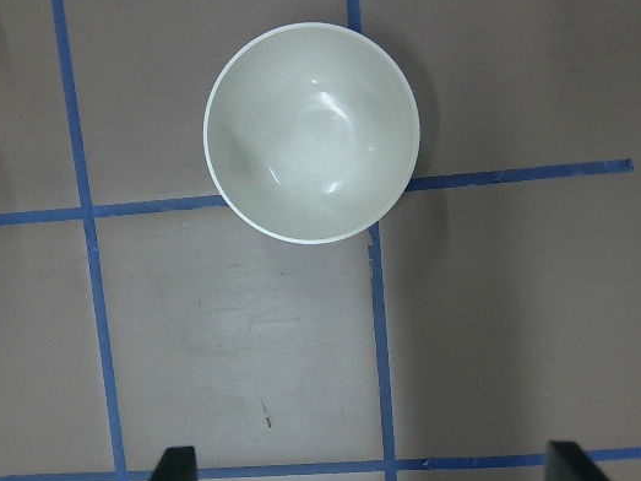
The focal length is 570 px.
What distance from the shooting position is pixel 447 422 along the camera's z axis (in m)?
0.48

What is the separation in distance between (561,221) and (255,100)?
0.847 ft

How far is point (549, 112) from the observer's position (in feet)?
1.46

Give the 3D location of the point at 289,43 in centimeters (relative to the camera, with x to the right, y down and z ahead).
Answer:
(-2.1, -13.7, 39.8)

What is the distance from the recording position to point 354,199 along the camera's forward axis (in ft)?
1.45

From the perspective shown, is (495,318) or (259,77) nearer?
(259,77)

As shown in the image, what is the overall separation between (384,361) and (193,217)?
20.1 centimetres

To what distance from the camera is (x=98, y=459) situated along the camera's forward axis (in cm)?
50.7

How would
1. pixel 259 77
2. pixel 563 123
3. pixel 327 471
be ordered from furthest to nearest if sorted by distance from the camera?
pixel 327 471 > pixel 563 123 > pixel 259 77

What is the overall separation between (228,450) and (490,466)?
0.743ft

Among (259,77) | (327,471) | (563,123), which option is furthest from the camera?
(327,471)

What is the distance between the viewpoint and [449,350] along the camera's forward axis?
0.47 meters

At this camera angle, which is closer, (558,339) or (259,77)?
(259,77)

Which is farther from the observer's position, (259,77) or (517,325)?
(517,325)

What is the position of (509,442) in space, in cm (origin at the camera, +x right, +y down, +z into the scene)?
(15.9, 17.0, 47.5)

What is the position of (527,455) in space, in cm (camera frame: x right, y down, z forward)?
(17.5, 18.2, 47.6)

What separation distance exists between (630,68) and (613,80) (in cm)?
1.5

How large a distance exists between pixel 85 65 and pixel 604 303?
465 mm

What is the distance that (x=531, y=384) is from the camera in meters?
0.47

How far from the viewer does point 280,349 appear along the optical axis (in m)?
0.48

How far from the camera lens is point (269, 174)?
18.34 inches

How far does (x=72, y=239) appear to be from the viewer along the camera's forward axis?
48.6 centimetres

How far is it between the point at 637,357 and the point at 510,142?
0.669ft
